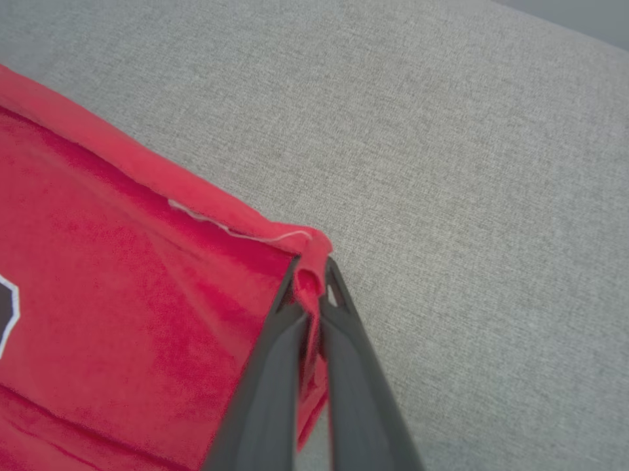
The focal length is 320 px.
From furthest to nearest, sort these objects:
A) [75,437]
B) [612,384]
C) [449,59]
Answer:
[449,59] > [612,384] > [75,437]

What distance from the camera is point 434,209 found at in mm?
171

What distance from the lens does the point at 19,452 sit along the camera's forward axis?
12.8cm

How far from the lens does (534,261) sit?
0.167 metres

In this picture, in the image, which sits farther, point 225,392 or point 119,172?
point 119,172

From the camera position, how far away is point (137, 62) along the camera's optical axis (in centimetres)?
18.9

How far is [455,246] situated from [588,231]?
0.075 meters

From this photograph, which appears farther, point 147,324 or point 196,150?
point 196,150

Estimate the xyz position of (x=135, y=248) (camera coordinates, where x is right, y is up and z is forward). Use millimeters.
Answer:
(-90, -7, 156)

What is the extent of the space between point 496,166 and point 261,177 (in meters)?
0.130

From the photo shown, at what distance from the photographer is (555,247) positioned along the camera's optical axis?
6.68 inches

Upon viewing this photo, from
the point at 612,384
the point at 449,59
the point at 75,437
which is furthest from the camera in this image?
the point at 449,59

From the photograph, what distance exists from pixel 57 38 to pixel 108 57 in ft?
0.136

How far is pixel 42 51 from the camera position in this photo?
18.9 centimetres

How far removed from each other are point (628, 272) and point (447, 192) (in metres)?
0.102

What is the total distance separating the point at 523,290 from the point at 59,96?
27.2 centimetres

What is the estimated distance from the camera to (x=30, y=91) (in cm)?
16.8

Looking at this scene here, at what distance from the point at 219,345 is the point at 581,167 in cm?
21.9

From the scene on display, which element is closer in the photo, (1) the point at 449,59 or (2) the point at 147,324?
(2) the point at 147,324

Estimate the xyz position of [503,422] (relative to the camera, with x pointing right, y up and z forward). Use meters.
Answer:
(0.085, -0.085, 0.146)

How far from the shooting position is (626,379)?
0.154 m

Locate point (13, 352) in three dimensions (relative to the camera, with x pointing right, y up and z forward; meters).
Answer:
(-0.142, -0.056, 0.141)

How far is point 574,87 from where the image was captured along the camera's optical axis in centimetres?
20.5
